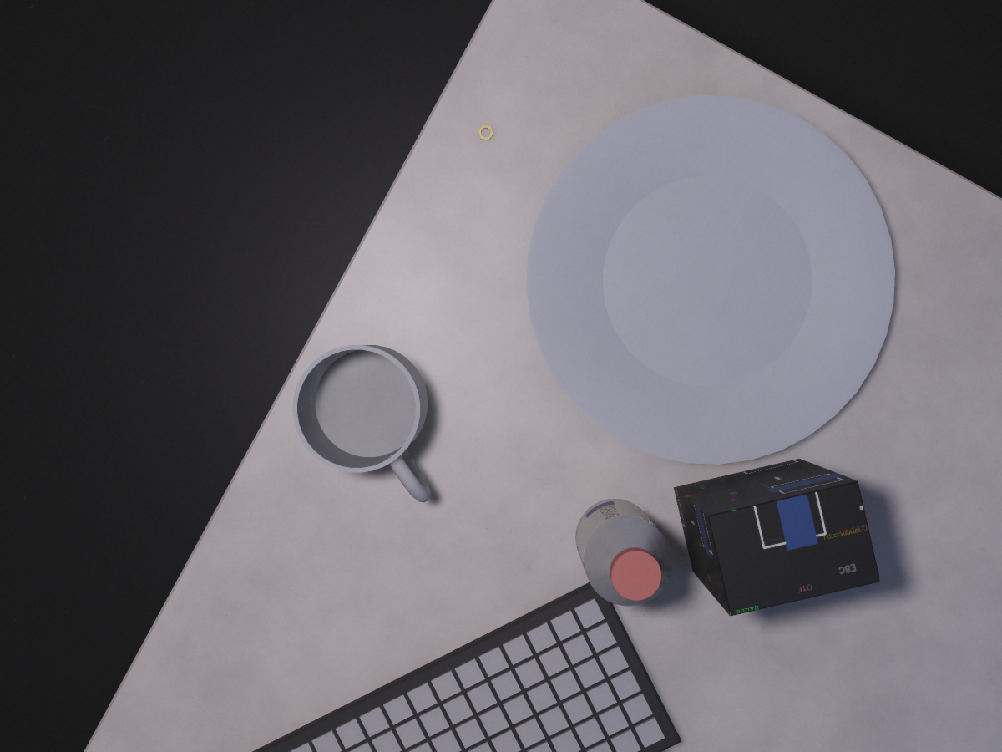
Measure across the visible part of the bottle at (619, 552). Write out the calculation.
Actual size ≈ 5.3 cm
Opposite edges: (585, 570), (660, 532)
Size in the image = √((660 − 585)² + (570 − 532)²) = 84 px
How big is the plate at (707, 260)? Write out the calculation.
Actual size ≈ 25.8 cm
Opposite edges: (685, 97), (735, 461)
Size in the image = √((735 − 685)² + (461 − 97)²) = 367 px
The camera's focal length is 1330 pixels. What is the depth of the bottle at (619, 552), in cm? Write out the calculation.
Depth = focal length × actual size / size in the image = 1330 × 5.3 / 84 = 83.9 cm
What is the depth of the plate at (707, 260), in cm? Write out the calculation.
Depth = focal length × actual size / size in the image = 1330 × 25.8 / 367 = 93.5 cm
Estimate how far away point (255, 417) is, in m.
1.61
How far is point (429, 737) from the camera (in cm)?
94.6
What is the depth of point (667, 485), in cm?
95.6
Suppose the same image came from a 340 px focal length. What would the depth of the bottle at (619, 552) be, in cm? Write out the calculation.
Depth = focal length × actual size / size in the image = 340 × 5.3 / 84 = 21.5 cm
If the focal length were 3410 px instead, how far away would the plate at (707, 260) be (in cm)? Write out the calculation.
Depth = focal length × actual size / size in the image = 3410 × 25.8 / 367 = 239.7 cm
